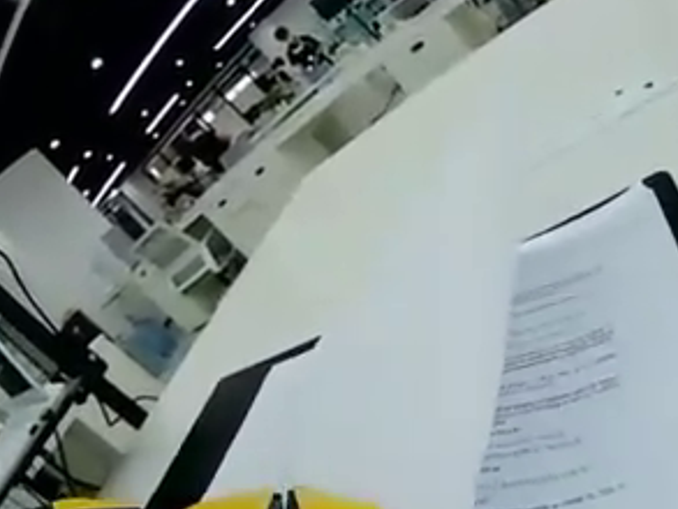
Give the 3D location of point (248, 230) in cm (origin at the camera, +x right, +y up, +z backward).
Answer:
(-53.9, 14.8, -291.0)

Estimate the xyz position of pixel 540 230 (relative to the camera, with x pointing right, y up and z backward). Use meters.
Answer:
(0.140, 0.018, -0.320)

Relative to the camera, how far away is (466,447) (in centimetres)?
21.3

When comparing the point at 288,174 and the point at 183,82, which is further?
the point at 183,82

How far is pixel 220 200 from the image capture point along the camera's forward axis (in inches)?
115.94

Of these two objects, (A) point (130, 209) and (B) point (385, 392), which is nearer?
(B) point (385, 392)

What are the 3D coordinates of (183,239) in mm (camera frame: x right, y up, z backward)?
(-1054, 109, -3230)

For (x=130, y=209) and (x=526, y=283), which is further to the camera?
(x=130, y=209)

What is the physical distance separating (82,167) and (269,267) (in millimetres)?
5054

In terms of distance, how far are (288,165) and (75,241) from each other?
9.122 ft

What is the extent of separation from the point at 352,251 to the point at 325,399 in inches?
9.62

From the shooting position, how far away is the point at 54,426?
477 mm

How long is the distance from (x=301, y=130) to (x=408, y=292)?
104.03 inches

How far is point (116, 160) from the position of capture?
16.519ft

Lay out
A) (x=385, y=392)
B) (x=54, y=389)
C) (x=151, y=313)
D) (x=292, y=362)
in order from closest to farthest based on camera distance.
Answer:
(x=385, y=392)
(x=292, y=362)
(x=54, y=389)
(x=151, y=313)

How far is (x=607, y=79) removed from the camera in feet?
1.327

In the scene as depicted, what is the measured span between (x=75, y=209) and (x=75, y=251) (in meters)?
0.487

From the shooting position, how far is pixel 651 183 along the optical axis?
25.9 centimetres

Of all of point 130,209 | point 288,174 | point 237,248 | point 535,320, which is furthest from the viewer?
point 130,209

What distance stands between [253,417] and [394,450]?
19.7 cm

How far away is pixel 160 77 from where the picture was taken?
17.171 feet

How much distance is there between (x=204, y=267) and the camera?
326.0 centimetres

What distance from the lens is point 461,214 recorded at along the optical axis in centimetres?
43.1
